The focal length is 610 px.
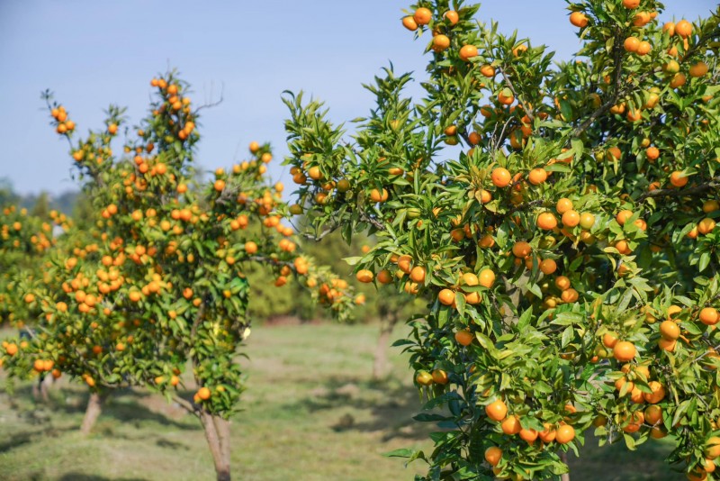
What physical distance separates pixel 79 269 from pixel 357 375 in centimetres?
1611

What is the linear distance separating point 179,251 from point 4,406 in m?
10.5

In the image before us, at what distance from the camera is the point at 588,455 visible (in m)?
11.0

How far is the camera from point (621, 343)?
3.09 m

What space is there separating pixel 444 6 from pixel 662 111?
1713 millimetres

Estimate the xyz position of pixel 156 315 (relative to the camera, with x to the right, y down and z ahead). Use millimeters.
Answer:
(-2244, 827, 6750)

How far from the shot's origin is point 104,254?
7.11m

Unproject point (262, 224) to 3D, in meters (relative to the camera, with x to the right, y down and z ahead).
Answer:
(-1.10, -0.18, 6.91)

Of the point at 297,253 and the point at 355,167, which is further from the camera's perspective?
the point at 297,253

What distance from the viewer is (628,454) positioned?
34.7 ft

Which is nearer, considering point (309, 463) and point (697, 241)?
point (697, 241)

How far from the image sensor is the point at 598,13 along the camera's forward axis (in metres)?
3.66

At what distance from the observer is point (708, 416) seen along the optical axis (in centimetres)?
329

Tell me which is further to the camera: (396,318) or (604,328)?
(396,318)

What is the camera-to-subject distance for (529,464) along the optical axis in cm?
334

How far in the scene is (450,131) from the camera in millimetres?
4457

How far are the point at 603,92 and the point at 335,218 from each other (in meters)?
2.03

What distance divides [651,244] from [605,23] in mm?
1691

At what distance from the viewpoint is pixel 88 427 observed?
12.0 metres

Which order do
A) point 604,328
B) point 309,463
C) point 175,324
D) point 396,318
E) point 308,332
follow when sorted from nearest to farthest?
1. point 604,328
2. point 175,324
3. point 309,463
4. point 396,318
5. point 308,332

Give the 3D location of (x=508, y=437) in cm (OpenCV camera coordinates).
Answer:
(84, 111, 346)

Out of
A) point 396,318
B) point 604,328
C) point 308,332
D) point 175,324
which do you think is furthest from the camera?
point 308,332

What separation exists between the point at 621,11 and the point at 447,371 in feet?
8.05
